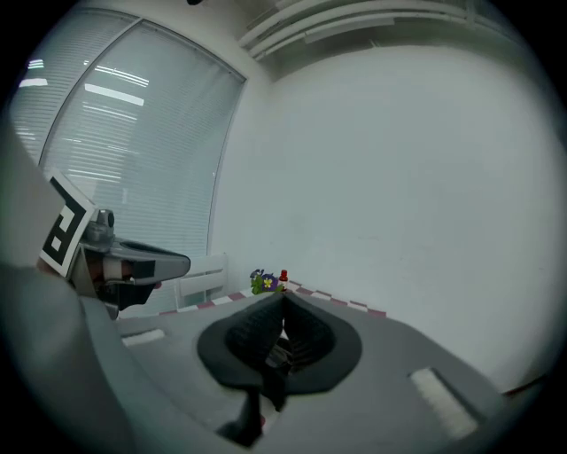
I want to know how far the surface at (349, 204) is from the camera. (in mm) approximately 606 millimeters
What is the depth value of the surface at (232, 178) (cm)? approximately 88.5 centimeters
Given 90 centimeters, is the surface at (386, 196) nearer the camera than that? yes
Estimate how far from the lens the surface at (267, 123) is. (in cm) approximately 96.3 centimeters
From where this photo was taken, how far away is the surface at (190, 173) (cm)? approximately 67.2 centimeters
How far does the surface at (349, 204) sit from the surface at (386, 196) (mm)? approximately 176 millimeters
